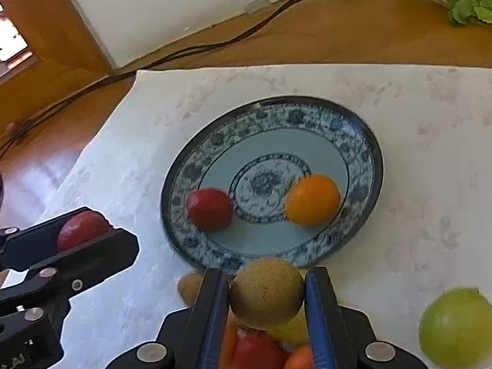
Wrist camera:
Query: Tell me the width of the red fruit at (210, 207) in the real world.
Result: Just about 3 cm.
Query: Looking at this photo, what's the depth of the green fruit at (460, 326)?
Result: It's about 17 cm away.
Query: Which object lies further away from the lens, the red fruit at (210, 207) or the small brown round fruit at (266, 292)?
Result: That would be the red fruit.
